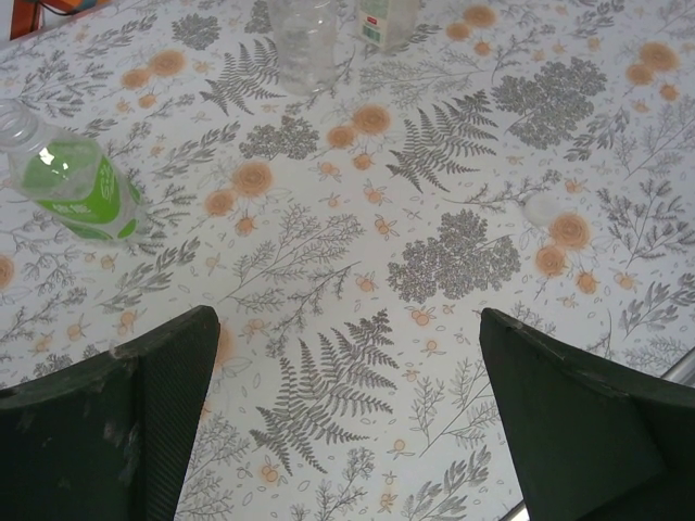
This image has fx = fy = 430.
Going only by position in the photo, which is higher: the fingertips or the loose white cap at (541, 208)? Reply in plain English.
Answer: The loose white cap at (541, 208) is higher in the photo.
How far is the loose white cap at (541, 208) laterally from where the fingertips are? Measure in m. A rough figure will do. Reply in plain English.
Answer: The lateral move that lines the hand up with the loose white cap at (541, 208) is 0.20 m to the right.
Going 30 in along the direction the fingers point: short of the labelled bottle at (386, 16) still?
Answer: No.
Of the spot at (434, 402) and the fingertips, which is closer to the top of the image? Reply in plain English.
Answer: The fingertips are nearer the top of the image than the spot at (434, 402).
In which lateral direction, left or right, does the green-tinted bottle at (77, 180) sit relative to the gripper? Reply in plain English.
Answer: To bring the tool in line with the green-tinted bottle at (77, 180), nudge it left.
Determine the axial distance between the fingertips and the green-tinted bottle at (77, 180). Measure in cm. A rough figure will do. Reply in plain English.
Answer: The green-tinted bottle at (77, 180) lies ahead of the gripper tips, along the gripper axis, by 17 cm.
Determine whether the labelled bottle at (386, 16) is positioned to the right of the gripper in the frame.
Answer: Yes.
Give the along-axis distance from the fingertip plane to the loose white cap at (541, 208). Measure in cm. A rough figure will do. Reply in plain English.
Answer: Looking down the gripper's axis, the fingertips are behind the loose white cap at (541, 208) by 24 cm.
